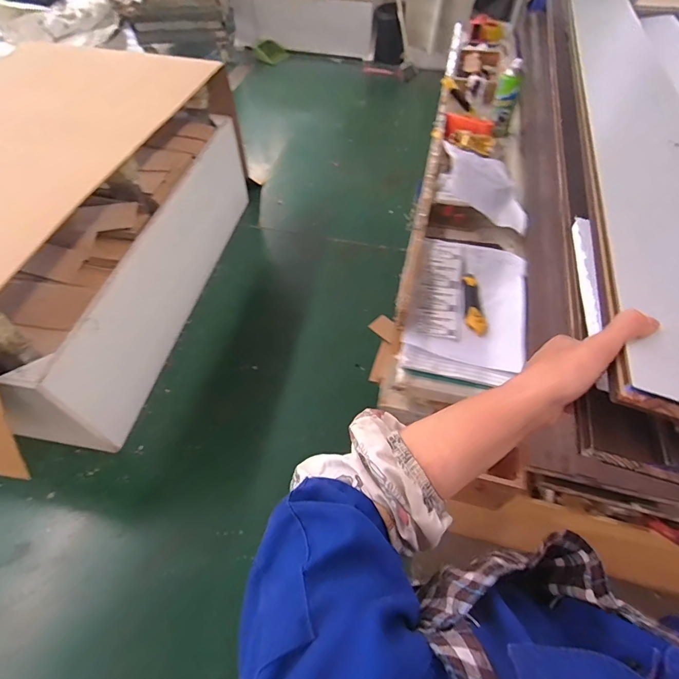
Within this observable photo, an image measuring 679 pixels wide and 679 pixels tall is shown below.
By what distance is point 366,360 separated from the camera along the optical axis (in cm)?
173.6

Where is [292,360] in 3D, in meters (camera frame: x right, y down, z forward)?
(-0.234, 0.104, 1.921)

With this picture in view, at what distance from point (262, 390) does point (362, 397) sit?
494 millimetres

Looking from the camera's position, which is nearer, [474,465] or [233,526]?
[474,465]

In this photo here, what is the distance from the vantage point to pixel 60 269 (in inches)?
54.15

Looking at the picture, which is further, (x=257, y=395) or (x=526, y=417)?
(x=257, y=395)

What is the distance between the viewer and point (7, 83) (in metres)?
1.605

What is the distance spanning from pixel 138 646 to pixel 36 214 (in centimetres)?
180.2

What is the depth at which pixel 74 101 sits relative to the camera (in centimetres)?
173.2

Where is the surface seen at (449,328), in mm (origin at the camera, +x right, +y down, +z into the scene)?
(201, -19, 707)

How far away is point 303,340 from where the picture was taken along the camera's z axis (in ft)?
6.435

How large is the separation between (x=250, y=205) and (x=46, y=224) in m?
1.054

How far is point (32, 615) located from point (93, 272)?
1.132 m

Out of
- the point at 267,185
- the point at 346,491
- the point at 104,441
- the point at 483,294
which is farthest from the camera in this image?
the point at 267,185

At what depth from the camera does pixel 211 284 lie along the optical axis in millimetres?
1954

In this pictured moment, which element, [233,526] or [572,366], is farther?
[233,526]

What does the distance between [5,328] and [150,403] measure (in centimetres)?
64.1

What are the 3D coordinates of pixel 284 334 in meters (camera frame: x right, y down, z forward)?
(-0.281, -0.028, 1.981)

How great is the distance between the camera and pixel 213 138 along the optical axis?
1.932 meters

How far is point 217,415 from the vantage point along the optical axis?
65.42 inches

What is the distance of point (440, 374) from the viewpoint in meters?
0.660

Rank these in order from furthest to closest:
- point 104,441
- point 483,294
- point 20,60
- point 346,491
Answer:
point 20,60 → point 104,441 → point 483,294 → point 346,491

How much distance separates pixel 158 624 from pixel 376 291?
5.077ft
